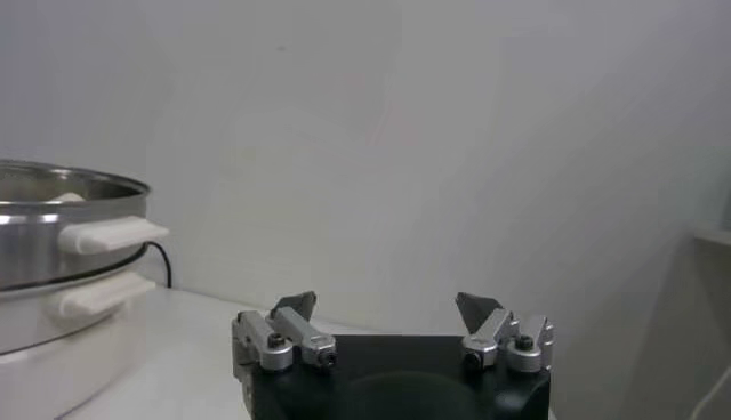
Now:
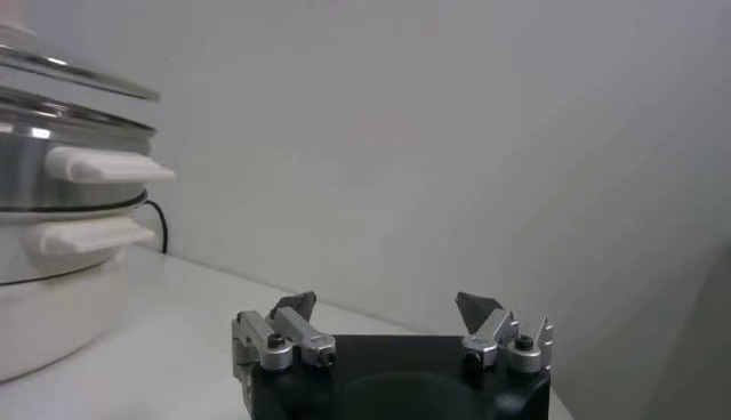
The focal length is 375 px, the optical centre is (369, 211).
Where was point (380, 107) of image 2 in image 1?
[355, 136]
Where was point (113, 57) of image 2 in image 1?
[106, 111]
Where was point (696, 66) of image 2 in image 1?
[640, 73]
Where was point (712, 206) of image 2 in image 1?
[669, 200]
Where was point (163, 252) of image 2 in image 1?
[169, 287]
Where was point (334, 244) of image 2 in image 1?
[325, 266]
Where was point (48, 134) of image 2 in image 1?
[57, 217]
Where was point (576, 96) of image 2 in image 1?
[534, 110]
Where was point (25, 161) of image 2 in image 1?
[40, 243]
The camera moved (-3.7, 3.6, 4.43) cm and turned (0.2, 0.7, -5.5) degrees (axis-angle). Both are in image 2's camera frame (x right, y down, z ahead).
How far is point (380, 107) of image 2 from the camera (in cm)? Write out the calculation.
Match in image 1: (355, 136)
Lens distortion: small
Without the rotation = (355, 136) rotated by (-0.2, -0.7, 5.5) degrees = (358, 136)
Shift in y = 136 - 107 = 29 px
Pixels from centre = 136 - 211 = -75 px
Depth = (focal length × move down - pixels from centre × move ahead) / shift = (375 × 3.6 - (-75) × 4.43) / 29 = (1350 - (-332.25)) / 29 = 1682.25 / 29 = 58.0 cm
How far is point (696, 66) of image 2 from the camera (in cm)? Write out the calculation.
Match in image 1: (640, 73)
Lens distortion: small
Without the rotation = (640, 73) rotated by (-0.2, -0.7, 5.5) degrees = (645, 102)
Shift in x = 645 - 696 = -51 px
Pixels from centre = 645 - 369 = 276 px
Depth = (focal length × move right - pixels from centre × move ahead) / shift = (375 × (-3.7) - 276 × 4.43) / (-51) = (-1387.5 - 1222.68) / (-51) = -2610.18 / (-51) = 51.2 cm
